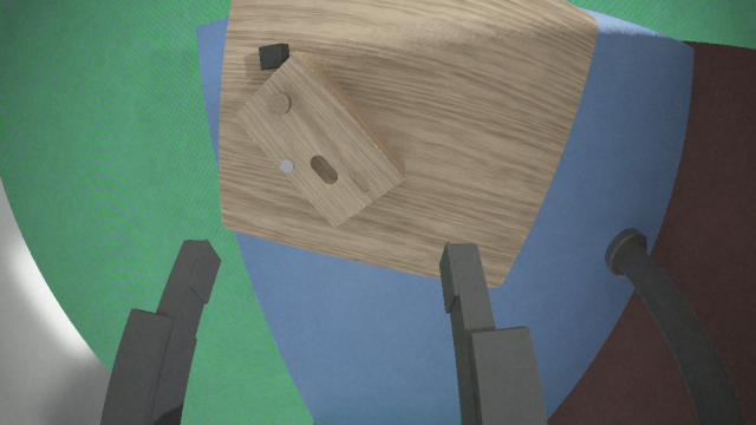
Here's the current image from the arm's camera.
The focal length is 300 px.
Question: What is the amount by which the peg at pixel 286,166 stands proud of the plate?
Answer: About 0.007 meters

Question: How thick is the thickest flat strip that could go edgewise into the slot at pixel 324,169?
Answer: About 0.020 meters

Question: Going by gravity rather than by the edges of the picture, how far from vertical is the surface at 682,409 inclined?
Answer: About 0 deg

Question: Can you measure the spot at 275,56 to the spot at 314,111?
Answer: About 0.090 meters

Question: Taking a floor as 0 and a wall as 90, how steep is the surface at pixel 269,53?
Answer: About 0 deg

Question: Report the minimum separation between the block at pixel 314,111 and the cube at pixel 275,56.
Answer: About 0.006 meters

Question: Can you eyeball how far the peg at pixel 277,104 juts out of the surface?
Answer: About 0.009 meters

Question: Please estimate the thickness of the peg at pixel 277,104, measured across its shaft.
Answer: About 0.027 meters

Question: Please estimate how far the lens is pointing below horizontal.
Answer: About 62 deg

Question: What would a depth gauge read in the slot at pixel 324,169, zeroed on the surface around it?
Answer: About 0.017 meters

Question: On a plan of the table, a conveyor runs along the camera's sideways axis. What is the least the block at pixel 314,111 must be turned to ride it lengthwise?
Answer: About 51 deg

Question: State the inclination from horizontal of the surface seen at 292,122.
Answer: About 0 deg

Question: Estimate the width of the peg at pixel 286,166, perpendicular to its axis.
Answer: About 0.016 meters

